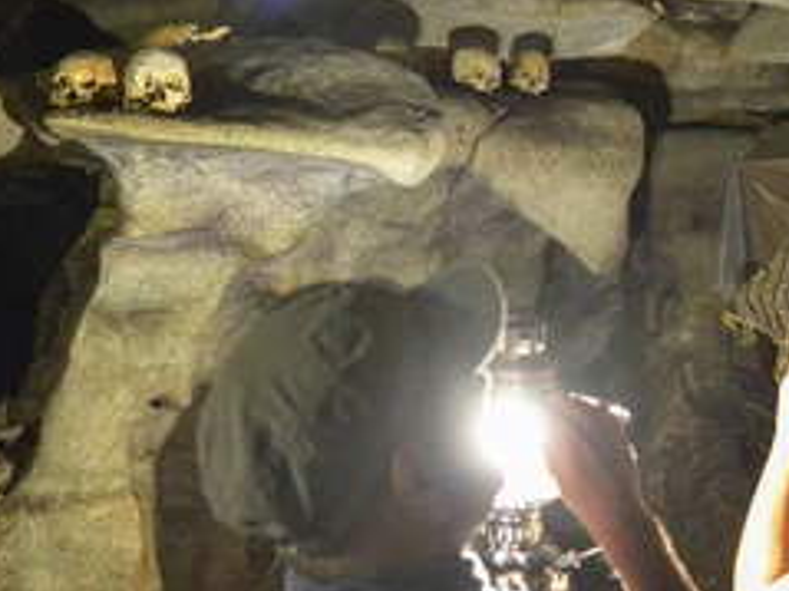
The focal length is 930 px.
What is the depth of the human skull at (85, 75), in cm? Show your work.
Edges: (50, 79), (121, 79)
True span: about 32.8 cm
Span in the image = 121 - 50 = 71 px
Depth = focal length * true span / span in the image = 930 * 32.8 / 71 = 429.6 cm
